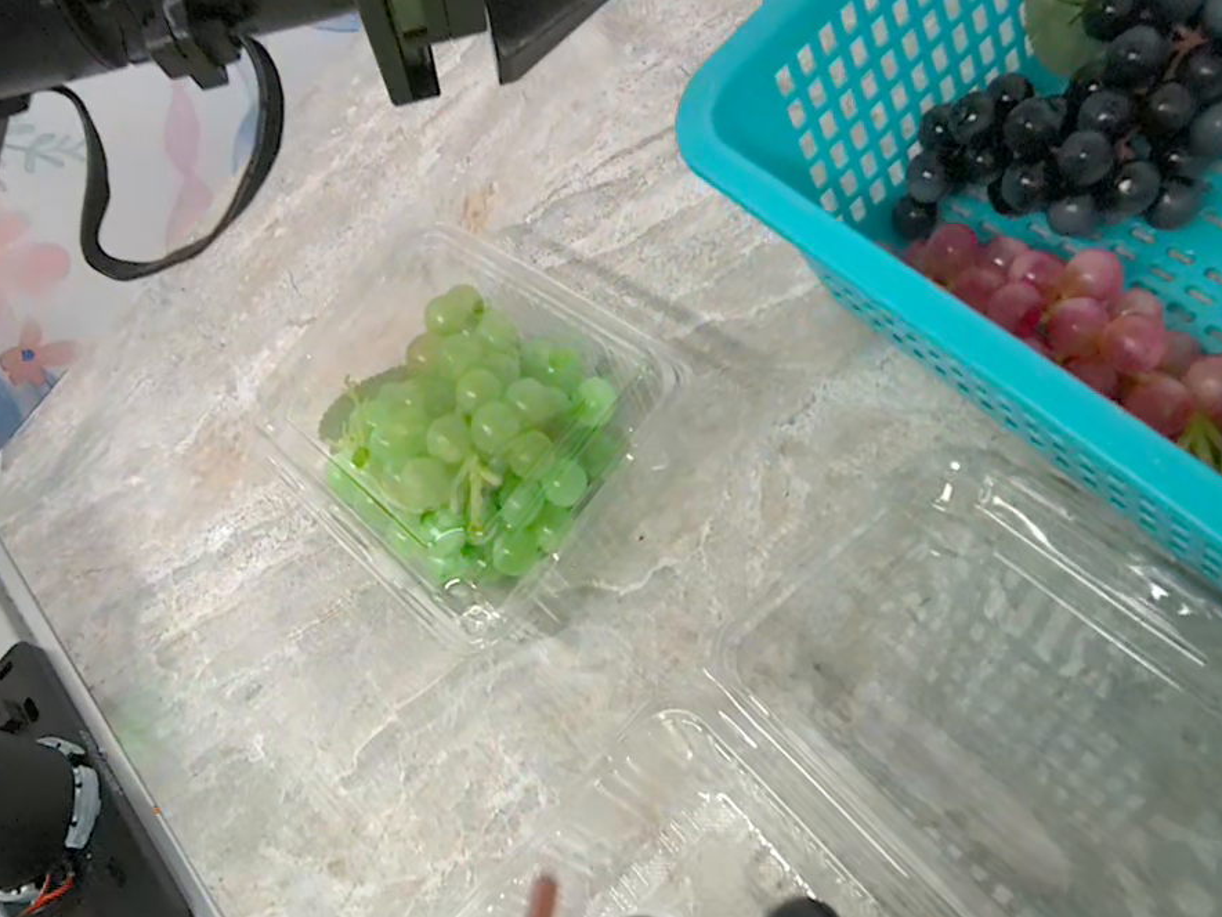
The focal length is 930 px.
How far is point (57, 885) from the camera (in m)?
0.443
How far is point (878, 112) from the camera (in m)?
0.374
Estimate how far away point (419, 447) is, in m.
0.394
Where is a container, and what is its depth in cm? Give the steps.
Location: (472, 592)
Opposite edges: (374, 571), (546, 276)
Apparent span = √((546 − 374)² + (571 − 276)²) = 341 px
Actual span ≈ 17.0 cm
Depth = focal length × actual span ÷ apparent span = 930 × 17.0 ÷ 341 = 46.4 cm
